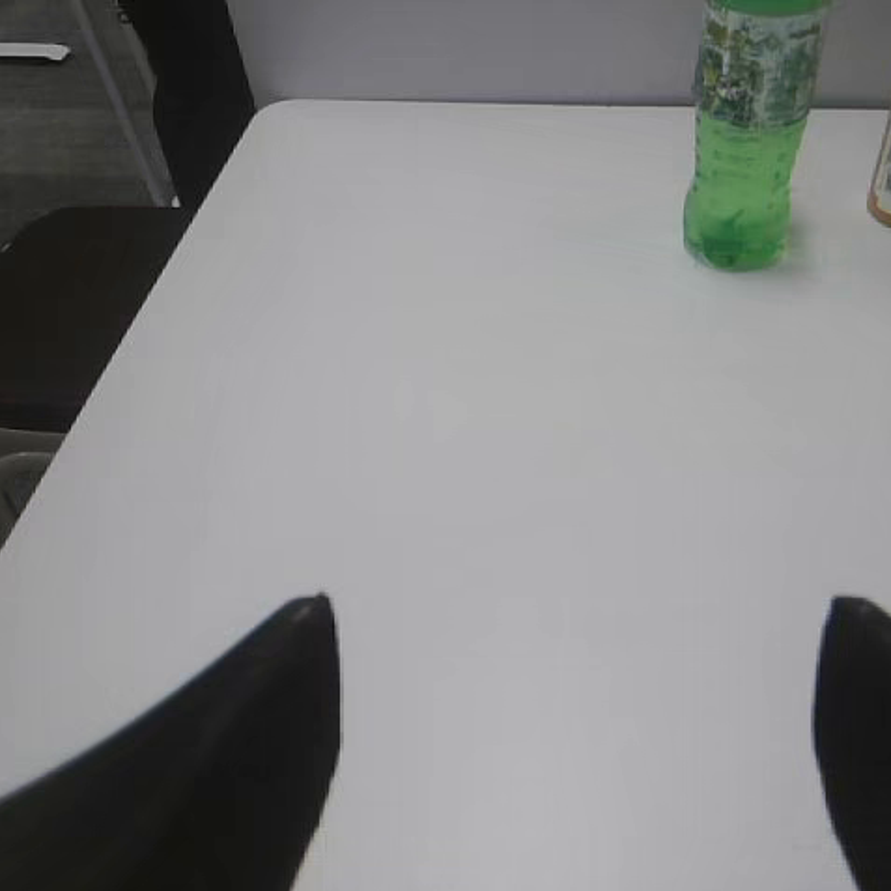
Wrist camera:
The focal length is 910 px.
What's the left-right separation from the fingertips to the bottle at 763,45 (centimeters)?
About 9.6 centimeters right.
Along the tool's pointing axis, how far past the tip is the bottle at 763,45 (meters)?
Approx. 0.393 meters.
